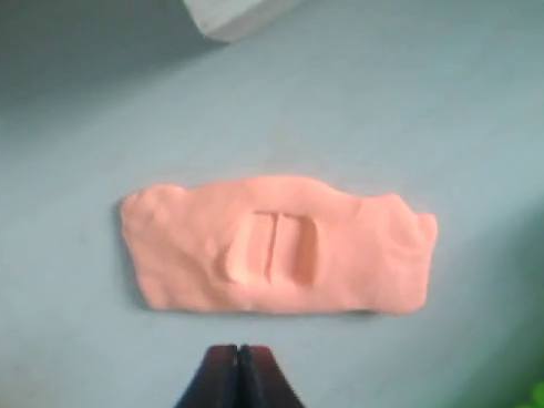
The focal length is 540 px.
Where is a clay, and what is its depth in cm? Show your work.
Pixel: (283, 244)
Endpoints: (127, 244), (433, 244)
Apparent span = 433 − 127 = 306 px
Physical span ≈ 9.2 cm
Distance = focal length × physical span ÷ apparent span = 540 × 9.2 ÷ 306 = 16.2 cm
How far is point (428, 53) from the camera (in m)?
0.151
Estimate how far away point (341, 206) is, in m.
0.158
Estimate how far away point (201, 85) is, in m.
0.157
